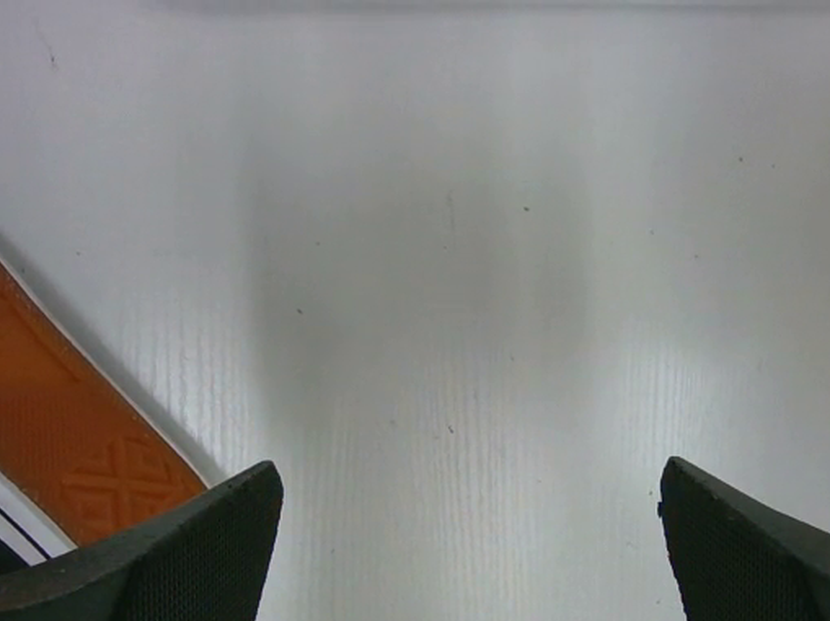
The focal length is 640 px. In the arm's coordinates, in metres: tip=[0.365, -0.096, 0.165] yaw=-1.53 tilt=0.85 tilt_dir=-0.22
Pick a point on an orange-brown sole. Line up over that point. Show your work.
Orange-brown sole: pixel (26, 400)
Going straight down, the gripper lands at: (374, 413)
Gap right in the picture: about -0.126 m
Gap up in the picture: about 0.012 m
Picture right, in the arm's axes = (cos(yaw), sin(yaw)) = (cos(-1.53), sin(-1.53)) = (0.041, -0.999)
Picture up, in the arm's axes = (-sin(yaw), cos(yaw)) = (0.999, 0.041)
Move = gap right * picture right + gap up * picture up = -0.126 * (0.041, -0.999) + 0.012 * (0.999, 0.041) = (0.007, 0.126) m
New position = tip + move = (0.365, -0.096) + (0.007, 0.126) = (0.372, 0.030) m
Distance to move = sqrt(0.007^2 + 0.126^2) = 0.126 m
Lined up before the move (within 0.02 m)? 0.126 >= 0.02, so no
